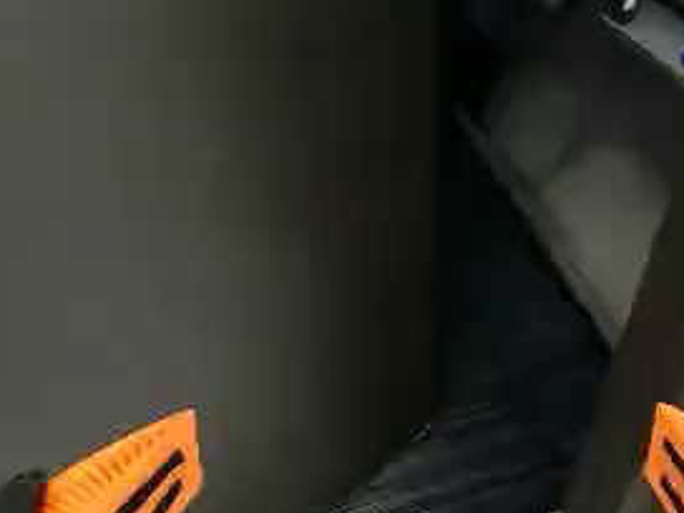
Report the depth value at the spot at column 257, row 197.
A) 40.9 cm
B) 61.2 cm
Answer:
B) 61.2 cm
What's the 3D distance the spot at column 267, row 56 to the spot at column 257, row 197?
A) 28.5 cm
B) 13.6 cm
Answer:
B) 13.6 cm
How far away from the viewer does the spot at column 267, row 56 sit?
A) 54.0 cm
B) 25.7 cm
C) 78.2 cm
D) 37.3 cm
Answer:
A) 54.0 cm
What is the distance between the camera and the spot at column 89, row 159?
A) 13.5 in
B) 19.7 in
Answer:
B) 19.7 in
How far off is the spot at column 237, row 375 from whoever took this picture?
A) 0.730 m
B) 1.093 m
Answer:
A) 0.730 m
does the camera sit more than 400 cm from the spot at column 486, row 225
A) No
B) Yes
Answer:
A) No
